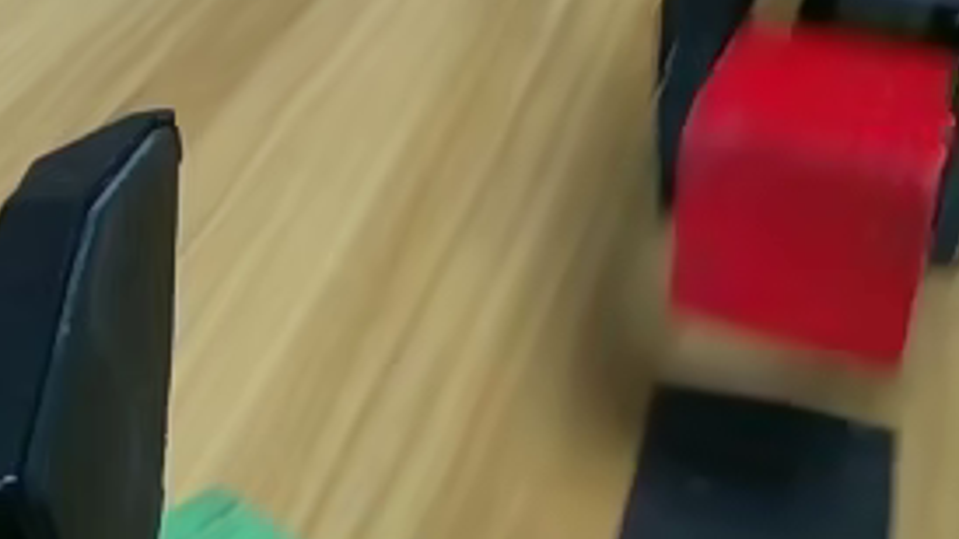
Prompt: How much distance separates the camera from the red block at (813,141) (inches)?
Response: Estimated at 9in.

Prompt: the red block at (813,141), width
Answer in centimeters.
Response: Best guess: 4cm.

